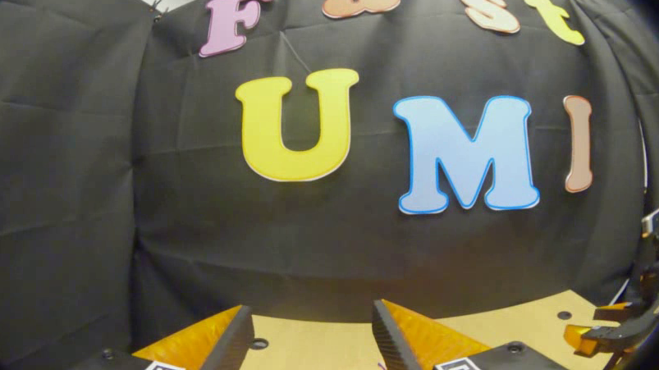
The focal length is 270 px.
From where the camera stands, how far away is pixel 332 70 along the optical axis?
0.782 metres

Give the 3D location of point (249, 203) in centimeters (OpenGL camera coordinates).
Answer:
(-24.5, -6.3, -77.1)

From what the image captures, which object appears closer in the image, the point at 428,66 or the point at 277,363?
the point at 277,363

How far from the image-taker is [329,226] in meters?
0.712

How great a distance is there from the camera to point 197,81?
2.998 ft

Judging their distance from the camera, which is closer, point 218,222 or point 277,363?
point 277,363

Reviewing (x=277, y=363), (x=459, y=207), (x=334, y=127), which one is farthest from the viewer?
(x=334, y=127)

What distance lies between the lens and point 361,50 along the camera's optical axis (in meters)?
0.785

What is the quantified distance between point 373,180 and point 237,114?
1.711 ft

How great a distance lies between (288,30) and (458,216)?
3.182ft

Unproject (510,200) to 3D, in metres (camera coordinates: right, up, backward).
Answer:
(0.522, -0.050, -0.627)

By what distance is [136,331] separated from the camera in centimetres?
67.8

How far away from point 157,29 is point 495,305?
224.2 centimetres

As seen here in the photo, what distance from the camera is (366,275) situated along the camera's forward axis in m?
0.679

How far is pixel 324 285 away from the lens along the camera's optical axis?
2.289 ft

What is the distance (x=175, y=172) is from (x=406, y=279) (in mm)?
883

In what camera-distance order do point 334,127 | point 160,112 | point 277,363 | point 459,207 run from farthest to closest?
point 160,112 → point 334,127 → point 459,207 → point 277,363

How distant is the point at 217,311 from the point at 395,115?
941 millimetres

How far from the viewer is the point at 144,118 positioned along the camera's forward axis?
3.098 ft

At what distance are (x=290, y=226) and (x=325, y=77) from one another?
0.539 m

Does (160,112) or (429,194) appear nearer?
(429,194)

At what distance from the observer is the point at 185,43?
984mm

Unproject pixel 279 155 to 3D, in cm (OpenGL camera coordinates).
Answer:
(-15.0, 10.1, -77.2)
